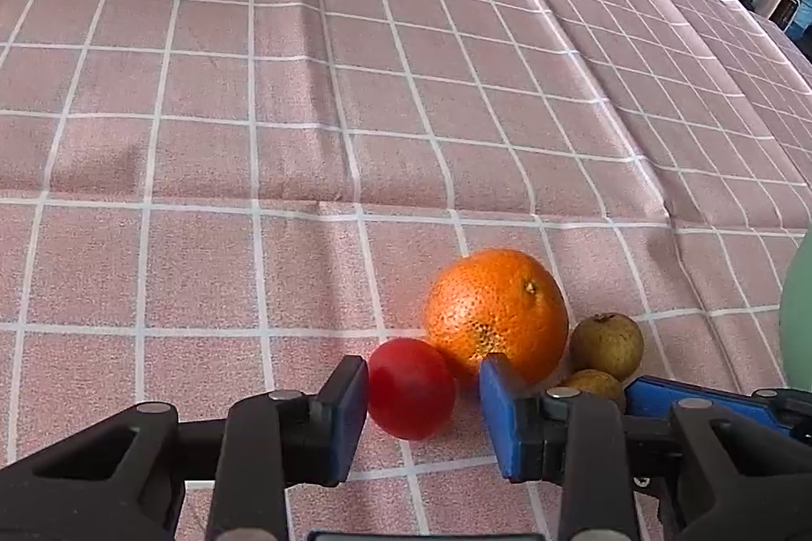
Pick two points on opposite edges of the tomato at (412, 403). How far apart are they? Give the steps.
Physical span ≈ 2.8 cm
Endpoints: (412, 441), (413, 338)
Apparent span = √((413 - 412)² + (441 - 338)²) = 103 px
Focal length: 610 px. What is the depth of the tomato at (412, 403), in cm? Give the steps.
Depth = focal length · physical span / apparent span = 610 · 2.8 / 103 = 16.6 cm
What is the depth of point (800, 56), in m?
0.603
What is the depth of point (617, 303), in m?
0.239
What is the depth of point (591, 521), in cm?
6.4
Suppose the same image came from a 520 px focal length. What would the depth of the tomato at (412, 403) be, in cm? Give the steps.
Depth = focal length · physical span / apparent span = 520 · 2.8 / 103 = 14.1 cm
